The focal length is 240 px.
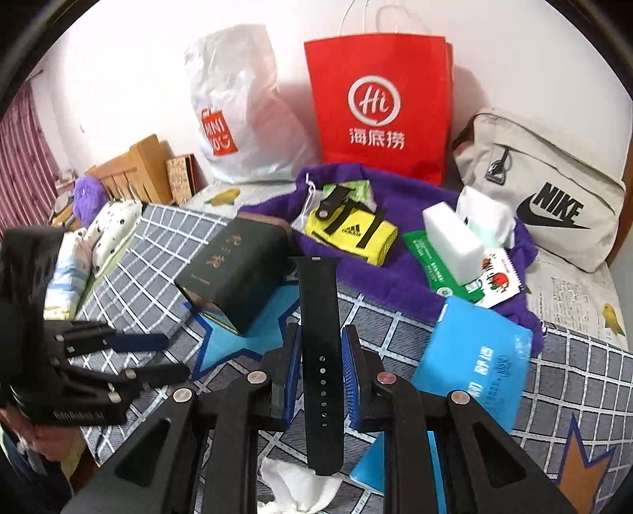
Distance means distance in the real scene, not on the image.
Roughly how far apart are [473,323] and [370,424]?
5.21 inches

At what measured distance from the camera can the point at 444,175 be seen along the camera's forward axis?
350 mm

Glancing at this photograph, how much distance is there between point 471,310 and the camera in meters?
0.161

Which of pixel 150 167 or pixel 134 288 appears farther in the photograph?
pixel 150 167

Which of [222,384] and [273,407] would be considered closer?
[273,407]

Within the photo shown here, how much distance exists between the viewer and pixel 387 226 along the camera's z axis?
0.910 ft

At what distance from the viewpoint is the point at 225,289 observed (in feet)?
0.670

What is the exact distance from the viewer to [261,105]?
336 millimetres

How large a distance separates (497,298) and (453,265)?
0.195ft

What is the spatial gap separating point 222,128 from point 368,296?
0.376 metres

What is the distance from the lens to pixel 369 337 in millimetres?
222

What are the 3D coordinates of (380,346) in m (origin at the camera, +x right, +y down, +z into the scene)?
(0.055, 0.072, 0.214)

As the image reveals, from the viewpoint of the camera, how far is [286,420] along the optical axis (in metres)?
0.066

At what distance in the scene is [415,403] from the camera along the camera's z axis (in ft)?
0.207

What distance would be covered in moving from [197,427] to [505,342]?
191mm

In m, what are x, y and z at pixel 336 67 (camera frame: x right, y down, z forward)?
(0.023, -0.319, 0.285)
